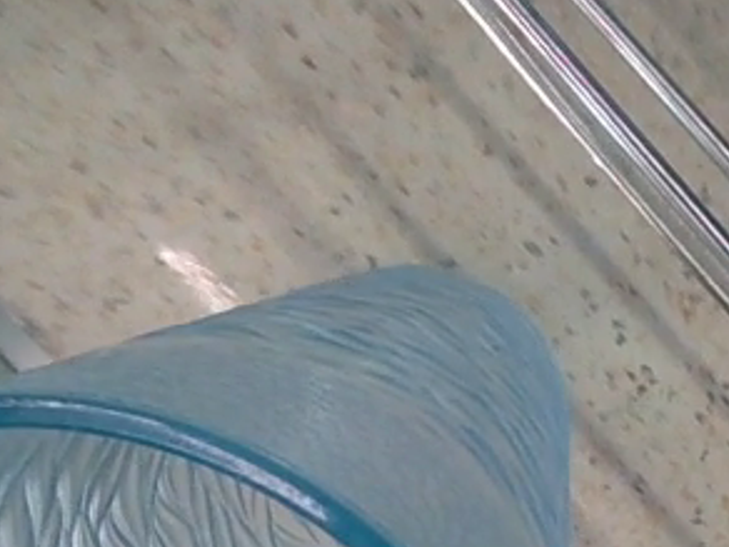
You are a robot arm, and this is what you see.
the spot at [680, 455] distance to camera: 9 inches.
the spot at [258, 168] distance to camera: 10 inches.
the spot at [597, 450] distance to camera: 9 inches.
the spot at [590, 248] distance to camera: 9 inches.
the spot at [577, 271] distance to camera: 9 inches.
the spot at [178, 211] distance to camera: 10 inches.
